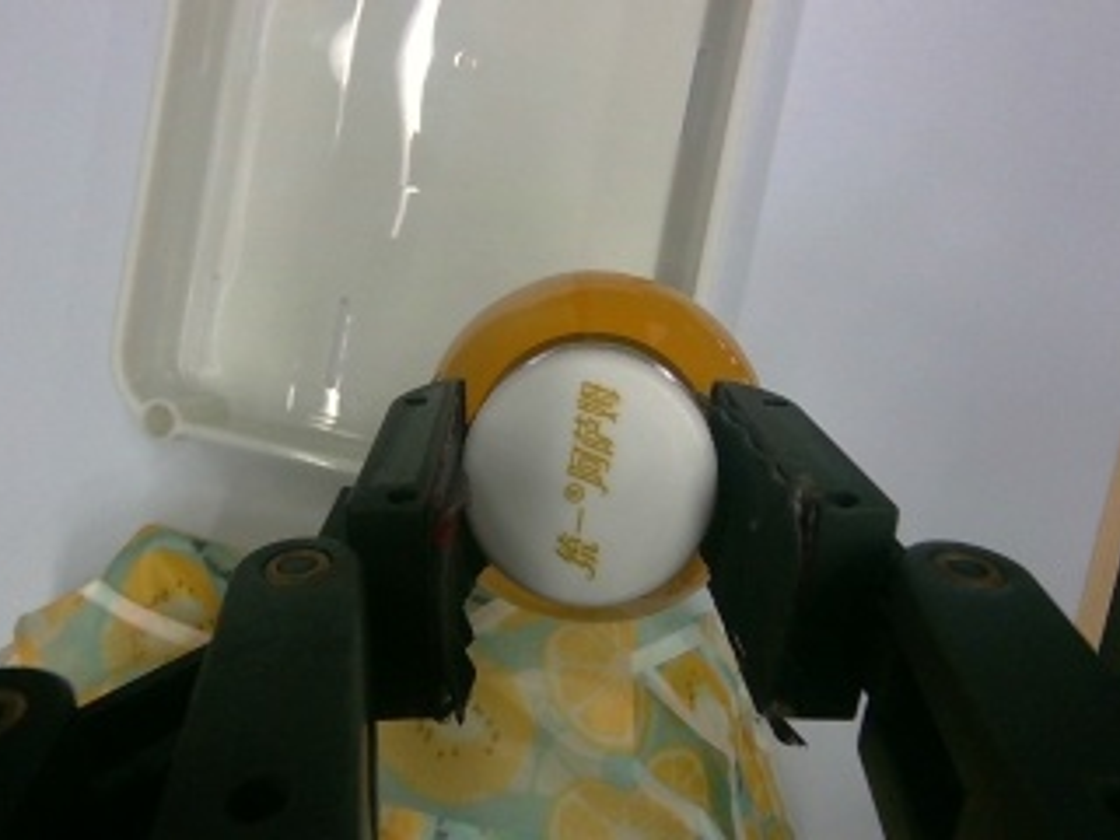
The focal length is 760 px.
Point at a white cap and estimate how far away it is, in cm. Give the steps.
Pixel: (593, 467)
Edge pixels: (591, 344), (591, 603)
Apparent size = 603 - 344 = 259 px
Actual size ≈ 3.3 cm
Distance from the camera = focal length * actual size / apparent size = 760 * 3.3 / 259 = 9.7 cm
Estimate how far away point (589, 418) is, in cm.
9.5
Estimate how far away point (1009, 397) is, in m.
0.277
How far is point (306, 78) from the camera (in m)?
0.300
